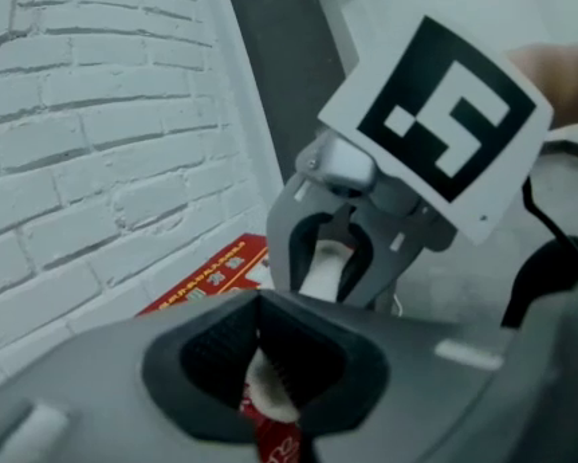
What's the distance from my viewpoint to the point at (291,22)?
Answer: The depth is 27.8 centimeters.
How far back from the lens is the point at (125,161)?
Answer: It's roughly 21.2 centimeters from the lens.
How far off is the point at (79,218) from whoever took this picture?
Answer: Maybe 17.1 centimeters.
How far from the point at (291,22) is the point at (79,218)?
Answer: Roughly 51.1 centimeters in a straight line.
Is it the point at (74,126) or the point at (242,239) that's farther from the camera?
Answer: The point at (242,239) is farther.
